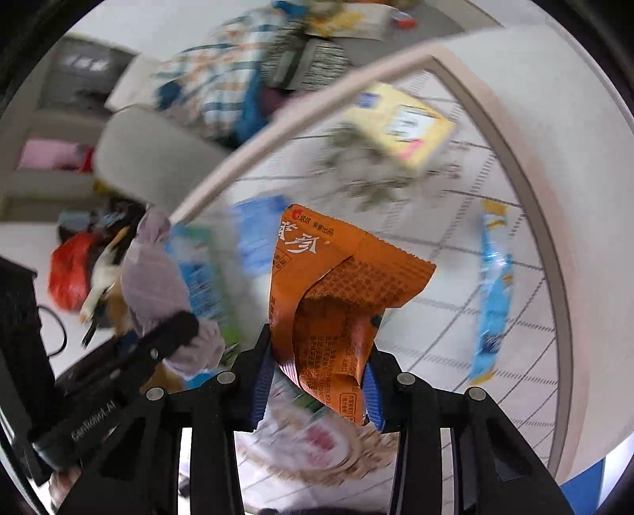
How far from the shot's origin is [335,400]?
0.093m

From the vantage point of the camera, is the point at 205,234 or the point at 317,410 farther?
the point at 205,234

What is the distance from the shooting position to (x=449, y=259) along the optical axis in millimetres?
206

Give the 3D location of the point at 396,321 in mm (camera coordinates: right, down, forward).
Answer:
(79, 53, 231)

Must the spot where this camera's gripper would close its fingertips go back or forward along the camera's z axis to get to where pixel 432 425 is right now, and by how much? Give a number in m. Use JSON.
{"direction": "back", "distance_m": 0.078}

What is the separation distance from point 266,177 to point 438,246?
225 mm

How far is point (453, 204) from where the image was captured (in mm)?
203

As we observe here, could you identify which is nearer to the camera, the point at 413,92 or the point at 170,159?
the point at 413,92

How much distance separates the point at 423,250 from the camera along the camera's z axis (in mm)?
218

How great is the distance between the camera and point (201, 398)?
0.202ft

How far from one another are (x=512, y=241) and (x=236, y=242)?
0.333 m

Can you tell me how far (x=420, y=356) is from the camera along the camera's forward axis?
218mm

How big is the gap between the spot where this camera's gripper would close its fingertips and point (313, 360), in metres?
0.041

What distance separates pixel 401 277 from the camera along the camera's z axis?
0.246 ft

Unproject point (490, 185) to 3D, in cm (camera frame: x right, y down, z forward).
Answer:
(16.9, -8.0, 18.3)

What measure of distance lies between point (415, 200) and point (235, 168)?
257 millimetres

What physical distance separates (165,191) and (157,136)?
26.5 cm

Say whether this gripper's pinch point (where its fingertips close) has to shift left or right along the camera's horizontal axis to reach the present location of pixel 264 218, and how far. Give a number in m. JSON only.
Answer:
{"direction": "left", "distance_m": 0.058}

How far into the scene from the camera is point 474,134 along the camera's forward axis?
0.186 meters

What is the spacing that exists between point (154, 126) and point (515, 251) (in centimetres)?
85.3

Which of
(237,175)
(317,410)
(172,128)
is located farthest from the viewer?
(172,128)

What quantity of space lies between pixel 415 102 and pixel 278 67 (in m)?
0.628

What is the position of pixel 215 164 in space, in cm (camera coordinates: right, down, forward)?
(-35.1, -36.3, 74.5)

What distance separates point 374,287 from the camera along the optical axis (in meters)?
0.076

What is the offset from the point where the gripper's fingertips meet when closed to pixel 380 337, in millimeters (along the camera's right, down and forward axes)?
(65, 34, 110)

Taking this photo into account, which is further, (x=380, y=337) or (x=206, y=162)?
(x=206, y=162)

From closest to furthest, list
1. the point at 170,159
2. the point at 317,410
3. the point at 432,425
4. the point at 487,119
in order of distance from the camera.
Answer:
the point at 432,425, the point at 487,119, the point at 317,410, the point at 170,159
